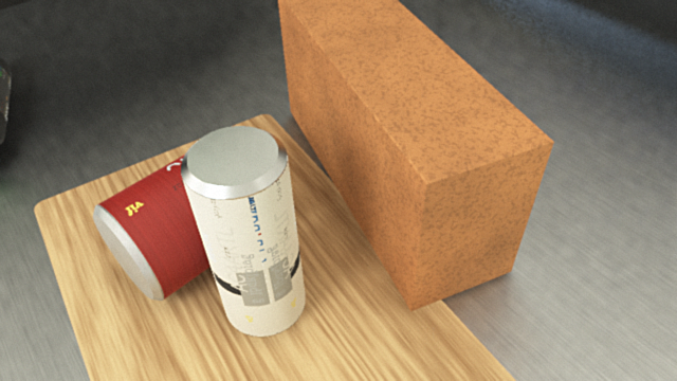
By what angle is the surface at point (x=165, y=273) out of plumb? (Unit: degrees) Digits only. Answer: 10
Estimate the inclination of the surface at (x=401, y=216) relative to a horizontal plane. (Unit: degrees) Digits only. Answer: 90
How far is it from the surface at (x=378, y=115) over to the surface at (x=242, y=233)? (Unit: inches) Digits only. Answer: 4.1
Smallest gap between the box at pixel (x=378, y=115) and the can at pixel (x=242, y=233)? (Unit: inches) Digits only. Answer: 2.3
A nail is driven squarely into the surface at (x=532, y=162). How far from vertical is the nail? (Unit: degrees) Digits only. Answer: 90
